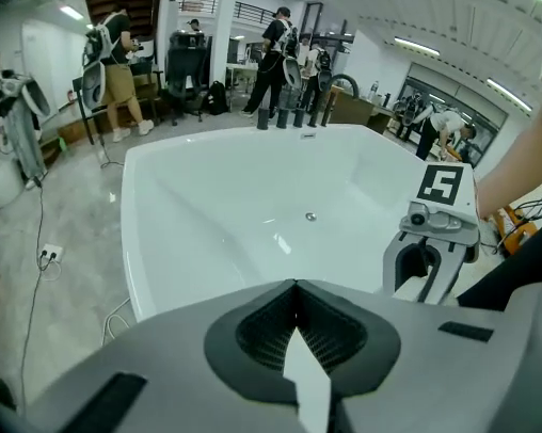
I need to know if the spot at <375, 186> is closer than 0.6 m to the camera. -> no
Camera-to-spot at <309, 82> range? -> about 2.39 m
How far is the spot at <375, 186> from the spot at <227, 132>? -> about 1.09 m
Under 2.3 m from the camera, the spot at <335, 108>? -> yes
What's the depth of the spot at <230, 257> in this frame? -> about 0.68 m
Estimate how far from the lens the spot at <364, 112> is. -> about 1.27 m
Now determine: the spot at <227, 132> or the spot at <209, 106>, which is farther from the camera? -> the spot at <209, 106>
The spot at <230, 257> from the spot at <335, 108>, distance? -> about 1.85 m
